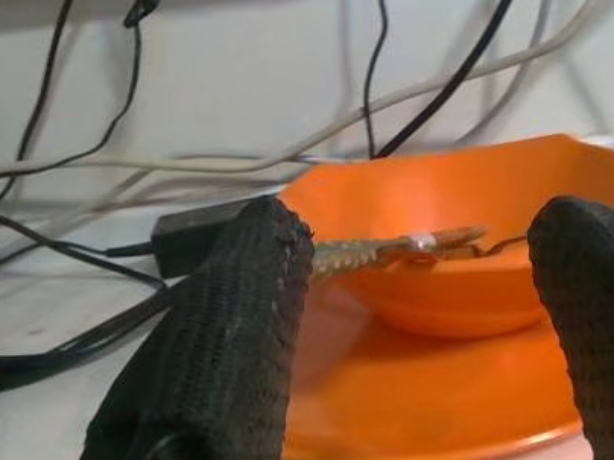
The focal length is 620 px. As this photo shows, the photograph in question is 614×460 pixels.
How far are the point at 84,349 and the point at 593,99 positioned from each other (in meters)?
0.393

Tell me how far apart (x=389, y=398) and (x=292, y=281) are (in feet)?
0.506

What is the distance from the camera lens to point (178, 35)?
43.7cm

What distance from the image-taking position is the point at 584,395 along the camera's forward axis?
86 millimetres

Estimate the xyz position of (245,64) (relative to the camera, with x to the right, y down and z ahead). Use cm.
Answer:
(-4.3, -11.9, 43.8)

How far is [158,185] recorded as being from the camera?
1.514 ft

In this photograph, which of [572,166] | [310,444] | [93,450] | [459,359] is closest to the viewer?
[93,450]

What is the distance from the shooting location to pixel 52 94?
0.449 metres

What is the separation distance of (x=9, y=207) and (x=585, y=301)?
1.493ft

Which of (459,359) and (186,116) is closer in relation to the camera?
(459,359)

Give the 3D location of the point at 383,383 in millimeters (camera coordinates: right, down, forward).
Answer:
(30, 59, 239)

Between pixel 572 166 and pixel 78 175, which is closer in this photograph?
pixel 572 166

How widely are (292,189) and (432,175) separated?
8.7cm

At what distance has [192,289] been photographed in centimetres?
7.7

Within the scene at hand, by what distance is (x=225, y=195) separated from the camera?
1.507ft

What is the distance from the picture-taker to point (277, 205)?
9.7 centimetres

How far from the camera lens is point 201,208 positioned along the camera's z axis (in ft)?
1.449

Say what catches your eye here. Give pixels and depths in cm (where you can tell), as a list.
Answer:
- deep orange plastic bowl (482, 228)
- flat orange plate (415, 412): 21.7 cm
